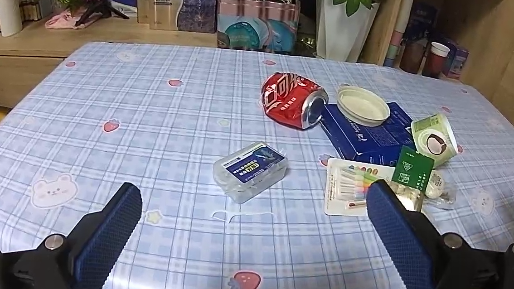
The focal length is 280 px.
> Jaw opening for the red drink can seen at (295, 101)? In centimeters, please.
Maybe 10.3 centimeters.
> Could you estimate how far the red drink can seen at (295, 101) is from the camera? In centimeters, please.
Roughly 43.7 centimeters.
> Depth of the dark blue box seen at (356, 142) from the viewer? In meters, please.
The dark blue box seen at (356, 142) sits about 0.347 meters away.
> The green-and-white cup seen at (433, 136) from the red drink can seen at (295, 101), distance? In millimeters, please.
Around 223 millimeters.
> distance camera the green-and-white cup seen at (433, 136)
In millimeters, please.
339 millimeters, roughly.
